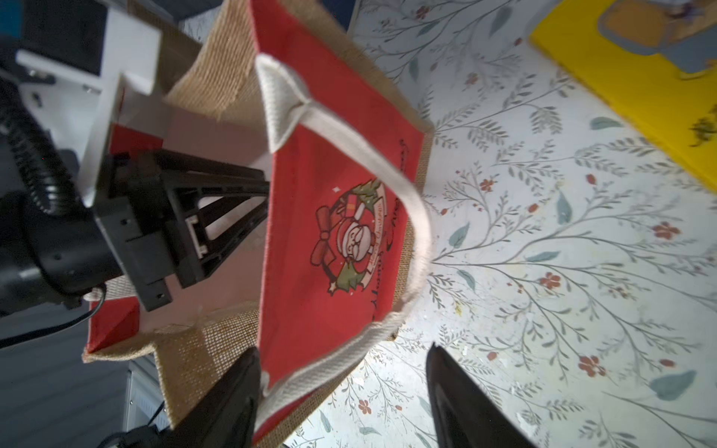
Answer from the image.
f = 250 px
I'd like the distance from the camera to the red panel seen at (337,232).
I'd say 17.0 cm.
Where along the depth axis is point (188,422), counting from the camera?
Depth: 6.2 cm.
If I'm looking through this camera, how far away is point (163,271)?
About 13.5 cm.
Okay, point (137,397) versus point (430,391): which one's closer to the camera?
Point (430,391) is closer to the camera.
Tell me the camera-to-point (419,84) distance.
It's roughly 31.4 cm from the lens.
